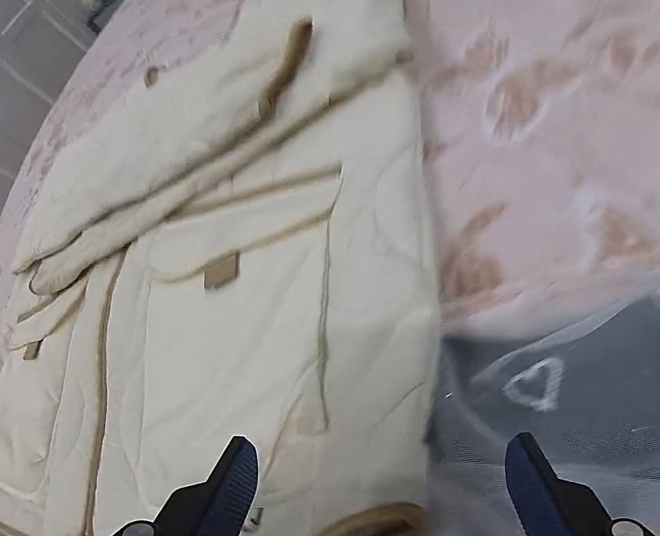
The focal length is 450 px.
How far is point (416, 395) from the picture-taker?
174mm

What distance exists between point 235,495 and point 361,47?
0.32 metres

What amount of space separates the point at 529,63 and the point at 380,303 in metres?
0.20

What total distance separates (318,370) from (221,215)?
14.7 centimetres

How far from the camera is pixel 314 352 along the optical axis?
8.46 inches

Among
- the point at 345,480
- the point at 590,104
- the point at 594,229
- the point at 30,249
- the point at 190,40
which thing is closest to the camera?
the point at 345,480

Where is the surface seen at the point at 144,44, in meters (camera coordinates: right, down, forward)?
(-0.361, -0.437, 0.733)

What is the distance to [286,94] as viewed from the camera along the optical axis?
325 mm

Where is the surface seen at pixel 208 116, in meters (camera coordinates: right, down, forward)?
(-0.103, -0.128, 0.351)

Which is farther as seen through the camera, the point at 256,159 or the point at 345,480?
the point at 256,159

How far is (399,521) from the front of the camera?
0.483 ft

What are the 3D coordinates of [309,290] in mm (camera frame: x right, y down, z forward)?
(-11, 12, 238)

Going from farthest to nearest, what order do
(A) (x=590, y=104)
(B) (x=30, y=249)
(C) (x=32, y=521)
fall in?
(B) (x=30, y=249), (C) (x=32, y=521), (A) (x=590, y=104)

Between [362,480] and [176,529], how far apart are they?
0.11m

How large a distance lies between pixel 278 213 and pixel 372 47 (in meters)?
0.15

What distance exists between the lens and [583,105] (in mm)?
227

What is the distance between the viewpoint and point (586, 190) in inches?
8.08

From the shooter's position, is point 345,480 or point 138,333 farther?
point 138,333

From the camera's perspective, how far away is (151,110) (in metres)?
0.42

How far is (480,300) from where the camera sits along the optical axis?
0.21 m

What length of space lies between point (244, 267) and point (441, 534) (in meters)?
0.19

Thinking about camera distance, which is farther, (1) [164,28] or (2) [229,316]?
(1) [164,28]

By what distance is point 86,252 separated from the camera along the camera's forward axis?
1.282 feet
